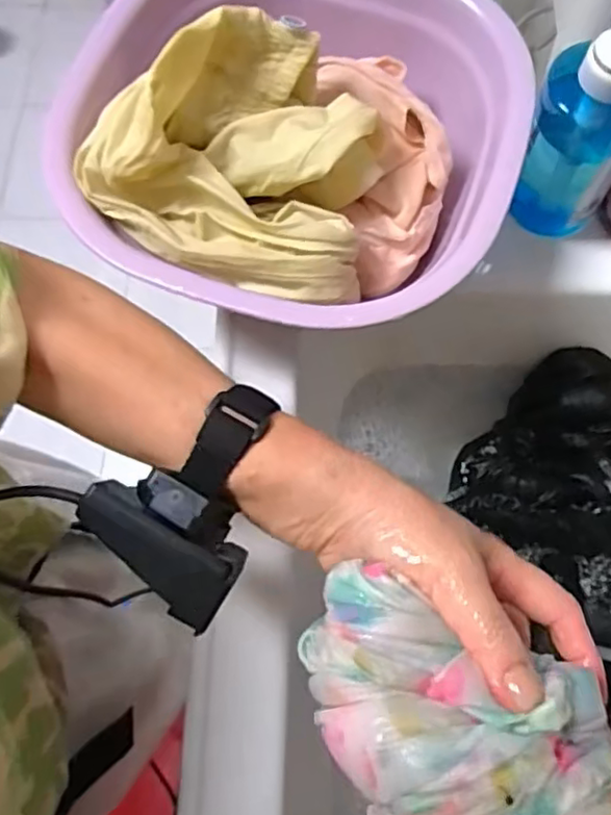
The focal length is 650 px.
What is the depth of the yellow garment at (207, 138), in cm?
37.5
